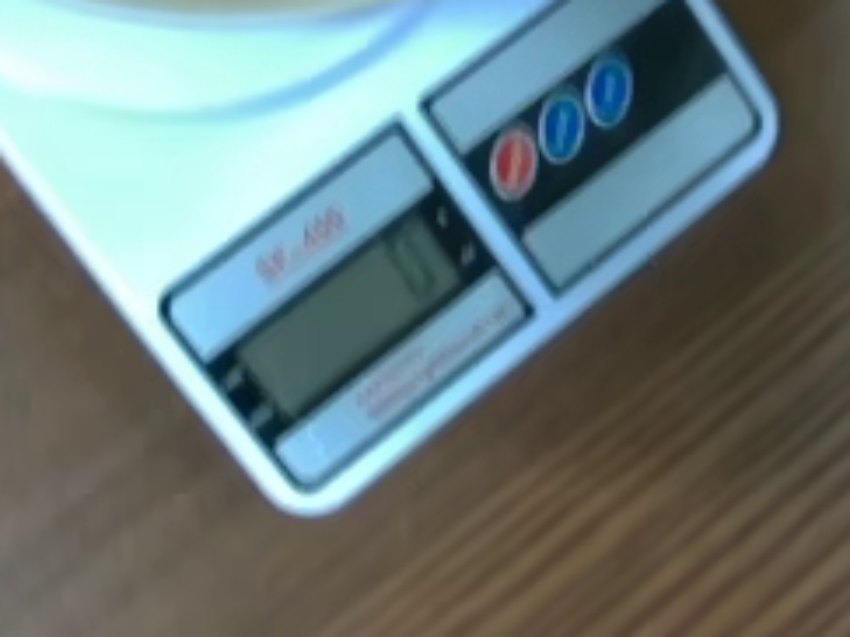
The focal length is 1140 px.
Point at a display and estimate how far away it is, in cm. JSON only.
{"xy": [390, 285], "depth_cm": 25.6}
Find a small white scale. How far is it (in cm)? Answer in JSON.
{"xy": [348, 197], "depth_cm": 25.2}
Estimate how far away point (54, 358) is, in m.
0.261
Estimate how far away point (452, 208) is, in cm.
25.8
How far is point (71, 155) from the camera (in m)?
0.242
